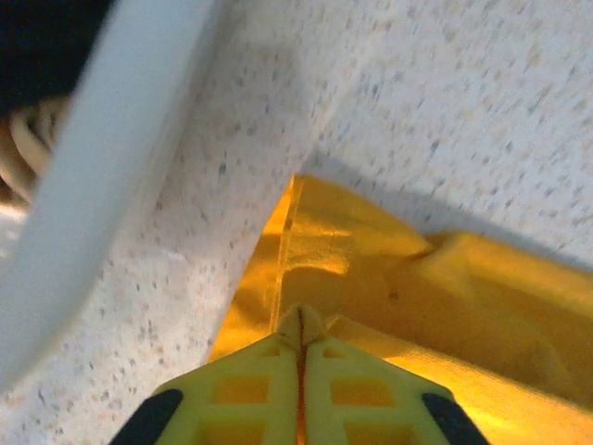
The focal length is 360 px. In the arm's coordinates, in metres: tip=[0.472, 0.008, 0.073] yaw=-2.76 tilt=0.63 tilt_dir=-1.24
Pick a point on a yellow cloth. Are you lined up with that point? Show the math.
Yellow cloth: at (478, 315)
Going straight down, the gripper lands at: (296, 325)
Error right in the picture ≈ 0.072 m
Error up in the picture ≈ 0.005 m
Picture right, in the arm's axes = (cos(yaw), sin(yaw)) = (cos(-2.76), sin(-2.76)) = (-0.928, -0.372)
Picture up, in the arm's axes = (-sin(yaw), cos(yaw)) = (0.372, -0.928)
Move = error right × picture right + error up × picture up = 0.072 × (-0.928, -0.372) + 0.005 × (0.372, -0.928) = (-0.065, -0.031) m
Goal = tip + move = (0.472, 0.008) + (-0.065, -0.031) = (0.407, -0.023) m
Distance to move = √((-0.065)² + (-0.031)²) = 0.072 m
Lined up (within 0.02 m)? 0.072 ≥ 0.02, so no
